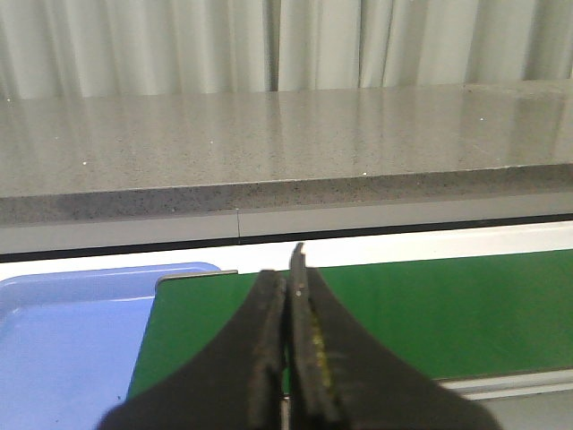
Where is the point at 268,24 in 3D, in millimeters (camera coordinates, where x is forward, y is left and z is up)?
(1067, 46, 412)

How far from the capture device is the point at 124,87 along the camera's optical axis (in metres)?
1.108

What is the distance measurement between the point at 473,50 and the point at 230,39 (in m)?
0.628

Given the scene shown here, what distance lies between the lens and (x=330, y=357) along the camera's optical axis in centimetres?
7.2

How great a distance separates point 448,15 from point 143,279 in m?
0.995

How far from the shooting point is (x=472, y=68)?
1180mm

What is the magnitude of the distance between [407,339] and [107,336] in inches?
11.86

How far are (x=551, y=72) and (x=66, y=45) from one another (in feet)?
4.090

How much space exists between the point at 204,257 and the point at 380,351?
538 millimetres

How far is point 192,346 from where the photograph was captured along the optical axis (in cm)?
34.9

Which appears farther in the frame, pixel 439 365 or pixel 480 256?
pixel 480 256

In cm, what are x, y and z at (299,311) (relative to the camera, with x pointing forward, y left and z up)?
(9.3, -0.3, -2.5)

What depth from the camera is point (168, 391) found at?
2.53 inches

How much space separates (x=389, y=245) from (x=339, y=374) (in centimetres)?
55.7

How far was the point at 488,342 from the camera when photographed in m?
0.341

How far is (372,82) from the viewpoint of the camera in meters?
1.146

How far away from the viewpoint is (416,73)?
1.177m

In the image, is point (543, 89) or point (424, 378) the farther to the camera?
point (543, 89)

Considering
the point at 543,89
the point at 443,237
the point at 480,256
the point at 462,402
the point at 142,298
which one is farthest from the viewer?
the point at 543,89

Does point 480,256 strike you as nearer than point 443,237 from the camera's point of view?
Yes

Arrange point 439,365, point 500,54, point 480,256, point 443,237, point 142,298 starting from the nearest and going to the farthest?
point 439,365 < point 480,256 < point 142,298 < point 443,237 < point 500,54

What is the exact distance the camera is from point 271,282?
0.348ft

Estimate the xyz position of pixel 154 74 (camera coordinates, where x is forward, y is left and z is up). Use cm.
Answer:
(107.0, 32.2, 29.1)
